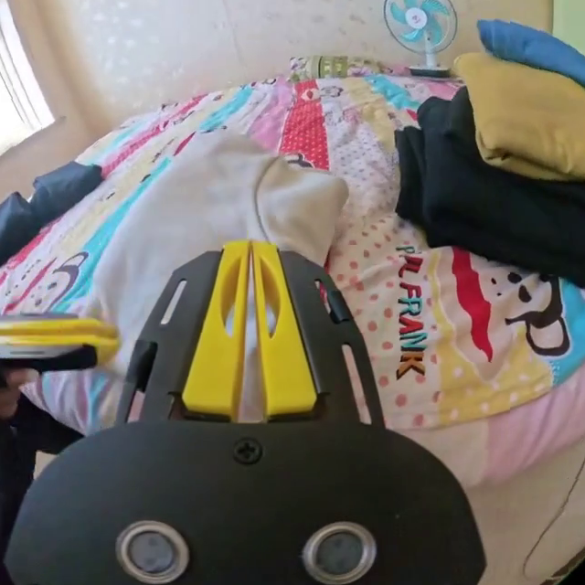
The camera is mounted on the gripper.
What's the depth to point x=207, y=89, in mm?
1439 millimeters.
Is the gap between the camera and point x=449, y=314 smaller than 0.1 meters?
No.
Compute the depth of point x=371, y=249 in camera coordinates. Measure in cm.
31.8 centimeters.
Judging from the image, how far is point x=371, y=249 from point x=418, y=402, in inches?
7.4 inches.
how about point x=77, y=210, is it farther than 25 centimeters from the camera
Yes.
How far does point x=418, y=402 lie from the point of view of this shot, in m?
0.204 meters.
